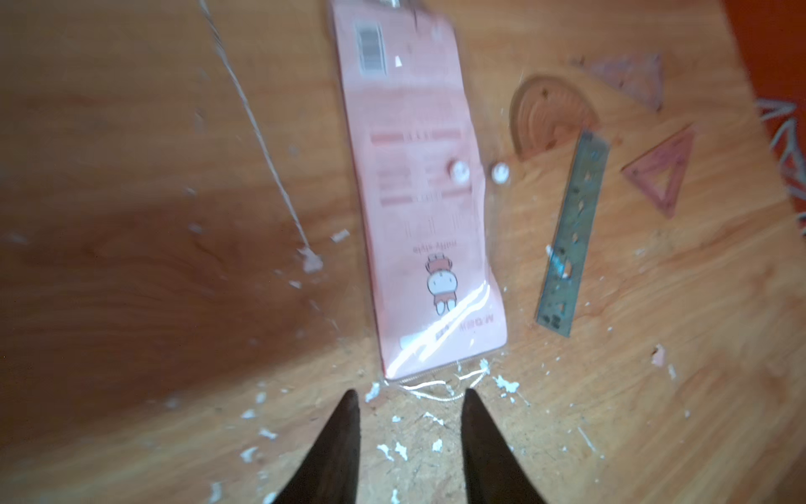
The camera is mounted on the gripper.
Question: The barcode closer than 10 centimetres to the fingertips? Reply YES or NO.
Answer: NO

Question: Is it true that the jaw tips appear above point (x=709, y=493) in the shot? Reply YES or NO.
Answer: YES

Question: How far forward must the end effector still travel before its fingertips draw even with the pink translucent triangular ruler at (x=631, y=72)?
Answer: approximately 25.4 centimetres

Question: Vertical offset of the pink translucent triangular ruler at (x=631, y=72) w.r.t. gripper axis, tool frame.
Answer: up 10.4 centimetres

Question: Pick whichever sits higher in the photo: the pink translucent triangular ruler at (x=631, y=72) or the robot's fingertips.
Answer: the pink translucent triangular ruler at (x=631, y=72)

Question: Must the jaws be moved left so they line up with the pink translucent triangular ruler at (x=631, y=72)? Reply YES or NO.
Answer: NO

